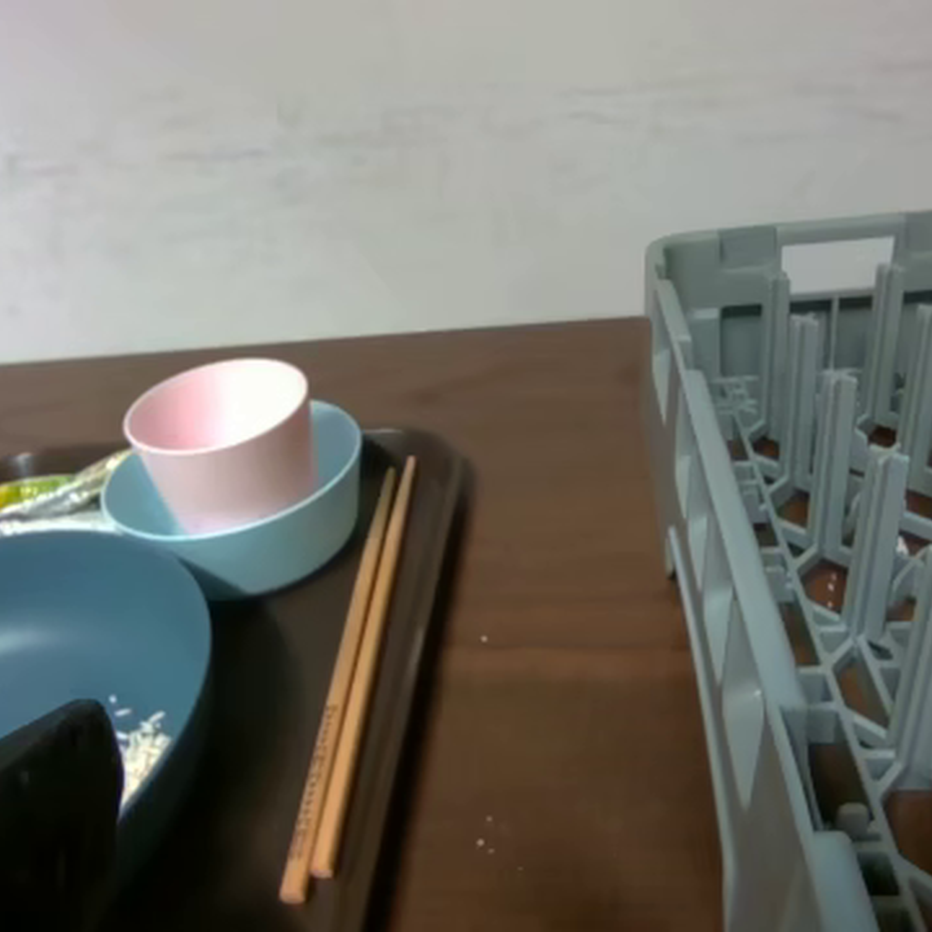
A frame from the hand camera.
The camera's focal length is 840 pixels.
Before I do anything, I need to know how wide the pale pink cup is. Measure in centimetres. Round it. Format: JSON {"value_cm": 7}
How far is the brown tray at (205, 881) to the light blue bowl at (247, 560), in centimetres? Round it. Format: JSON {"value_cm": 13}
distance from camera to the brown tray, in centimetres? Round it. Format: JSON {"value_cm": 26}
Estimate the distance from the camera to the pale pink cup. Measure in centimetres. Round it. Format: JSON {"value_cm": 34}
